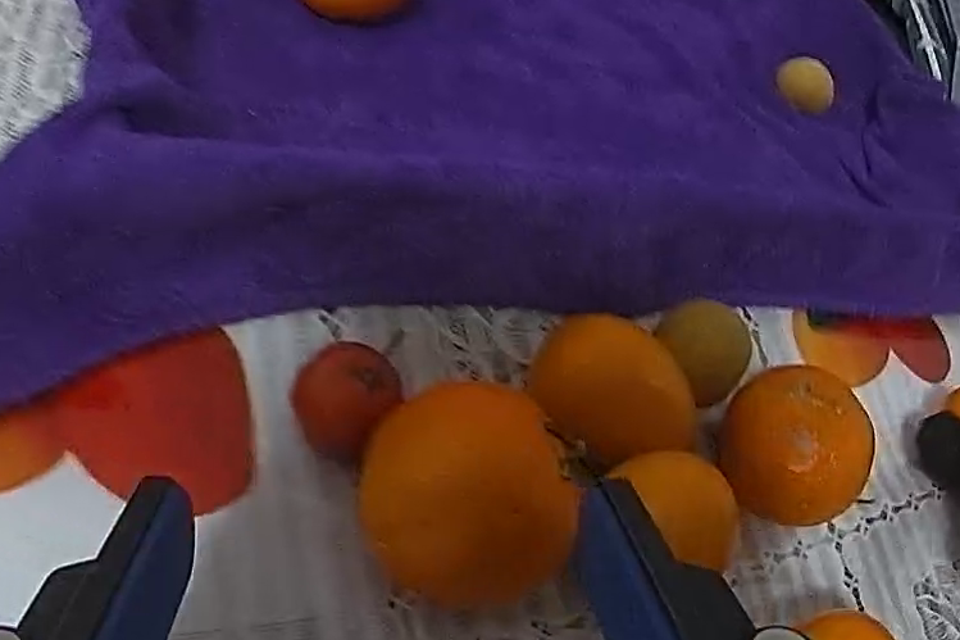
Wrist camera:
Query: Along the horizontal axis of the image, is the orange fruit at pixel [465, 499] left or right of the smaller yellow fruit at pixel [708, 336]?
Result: Left
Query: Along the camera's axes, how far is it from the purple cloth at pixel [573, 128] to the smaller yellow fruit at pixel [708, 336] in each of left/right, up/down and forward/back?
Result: 19 mm right, then 63 mm down, then 61 mm back
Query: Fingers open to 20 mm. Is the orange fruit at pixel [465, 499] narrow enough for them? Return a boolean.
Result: False
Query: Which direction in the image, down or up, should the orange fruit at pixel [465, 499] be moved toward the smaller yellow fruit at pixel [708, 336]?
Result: Up
